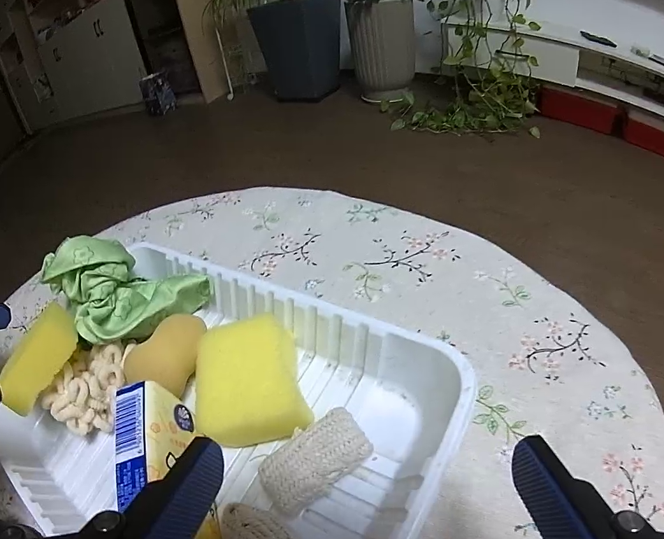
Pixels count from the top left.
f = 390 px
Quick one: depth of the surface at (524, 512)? 13.7 centimetres.
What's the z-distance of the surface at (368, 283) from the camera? 25.4 centimetres.
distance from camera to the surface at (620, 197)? 100.9 centimetres.
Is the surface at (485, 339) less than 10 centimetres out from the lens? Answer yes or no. No.
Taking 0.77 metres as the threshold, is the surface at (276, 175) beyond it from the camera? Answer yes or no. Yes.
